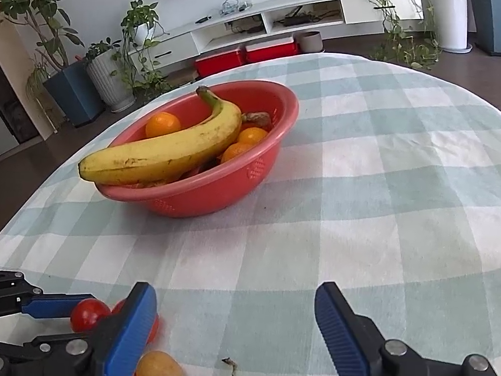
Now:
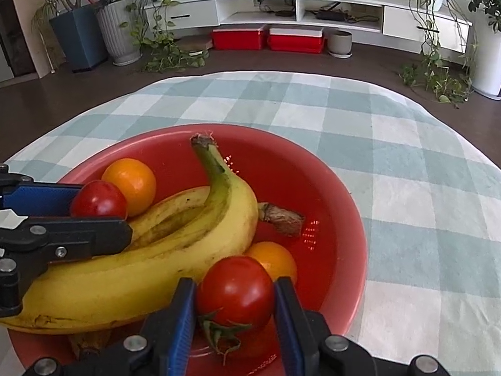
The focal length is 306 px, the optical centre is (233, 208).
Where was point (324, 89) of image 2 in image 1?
[284, 65]
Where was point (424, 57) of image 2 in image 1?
[389, 33]
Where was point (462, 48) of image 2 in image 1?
[419, 15]
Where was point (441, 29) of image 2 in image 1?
[396, 3]
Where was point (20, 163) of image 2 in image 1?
[70, 165]
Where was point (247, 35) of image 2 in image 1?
[227, 57]
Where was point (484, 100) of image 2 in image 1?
[454, 56]
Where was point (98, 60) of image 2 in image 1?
[97, 112]
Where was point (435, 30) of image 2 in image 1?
[391, 5]
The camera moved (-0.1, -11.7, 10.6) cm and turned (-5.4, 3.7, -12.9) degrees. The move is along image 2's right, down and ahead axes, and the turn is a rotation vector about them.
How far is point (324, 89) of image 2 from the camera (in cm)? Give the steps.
Same point in image 1: (284, 65)
Lens distortion: too large to triangulate
Estimated depth ≈ 35.8 cm
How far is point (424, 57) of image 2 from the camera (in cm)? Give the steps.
Same point in image 1: (389, 33)
Lens distortion: too large to triangulate
Estimated depth ≈ 131.1 cm
